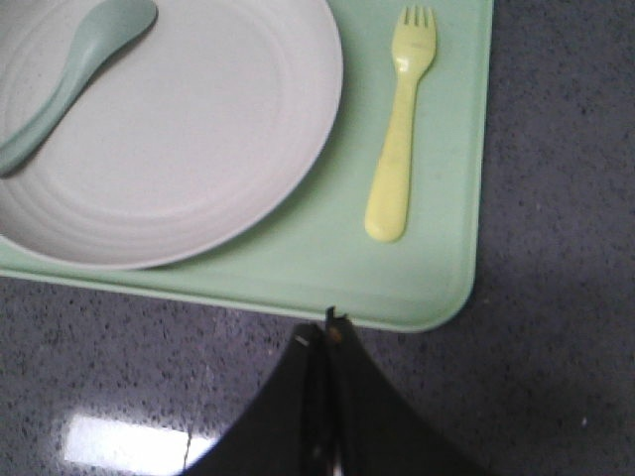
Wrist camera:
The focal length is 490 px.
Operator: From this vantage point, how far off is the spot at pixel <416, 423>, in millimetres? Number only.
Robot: 73
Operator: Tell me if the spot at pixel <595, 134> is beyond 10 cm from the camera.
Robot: Yep
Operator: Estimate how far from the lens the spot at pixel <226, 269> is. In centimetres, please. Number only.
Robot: 26.0
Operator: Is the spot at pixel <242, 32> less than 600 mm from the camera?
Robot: Yep
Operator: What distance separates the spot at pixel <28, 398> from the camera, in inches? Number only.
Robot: 9.8
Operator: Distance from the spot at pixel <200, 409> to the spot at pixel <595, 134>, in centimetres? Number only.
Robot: 25.7
